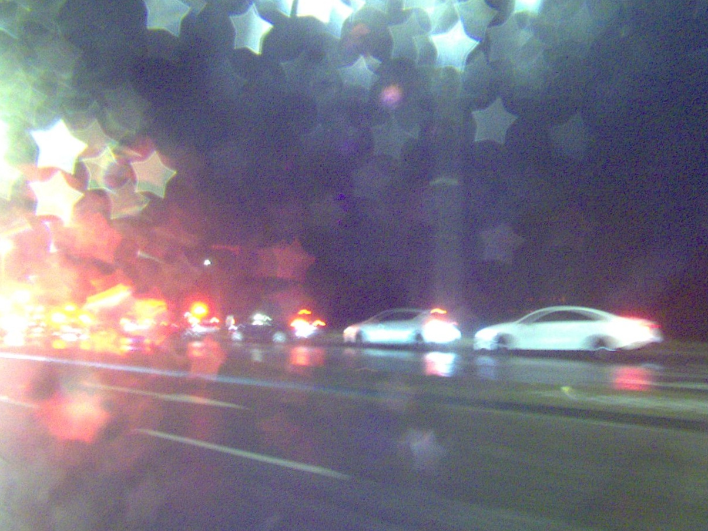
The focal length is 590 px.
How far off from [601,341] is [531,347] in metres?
1.88

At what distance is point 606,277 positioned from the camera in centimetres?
3332

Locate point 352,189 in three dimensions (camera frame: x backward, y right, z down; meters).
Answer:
(-45.85, -0.16, -5.70)

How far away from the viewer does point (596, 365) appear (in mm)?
15881

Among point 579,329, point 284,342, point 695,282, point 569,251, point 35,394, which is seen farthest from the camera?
point 695,282

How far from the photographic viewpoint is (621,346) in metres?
15.6

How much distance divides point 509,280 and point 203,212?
750 inches

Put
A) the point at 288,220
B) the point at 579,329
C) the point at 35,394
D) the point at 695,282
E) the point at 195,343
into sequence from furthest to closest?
the point at 695,282
the point at 288,220
the point at 195,343
the point at 579,329
the point at 35,394

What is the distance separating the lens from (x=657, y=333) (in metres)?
15.9

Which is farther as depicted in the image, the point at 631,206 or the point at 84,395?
the point at 631,206

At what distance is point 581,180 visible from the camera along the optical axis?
102 feet

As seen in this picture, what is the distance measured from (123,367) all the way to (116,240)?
32082 mm

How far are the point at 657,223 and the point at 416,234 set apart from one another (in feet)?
42.9

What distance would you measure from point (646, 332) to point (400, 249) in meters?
23.7

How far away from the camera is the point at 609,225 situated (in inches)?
1250

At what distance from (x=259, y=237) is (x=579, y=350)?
3987 cm

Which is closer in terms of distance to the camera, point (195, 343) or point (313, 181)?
point (195, 343)

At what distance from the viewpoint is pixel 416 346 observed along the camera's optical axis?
66.8 ft

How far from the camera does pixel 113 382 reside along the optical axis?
11825 mm

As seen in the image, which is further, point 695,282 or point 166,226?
point 695,282

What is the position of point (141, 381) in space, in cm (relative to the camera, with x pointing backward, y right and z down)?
(-1189, -443, 234)

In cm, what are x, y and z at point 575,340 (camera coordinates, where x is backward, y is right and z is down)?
(-1631, 605, 202)

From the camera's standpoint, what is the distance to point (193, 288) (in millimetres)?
58520
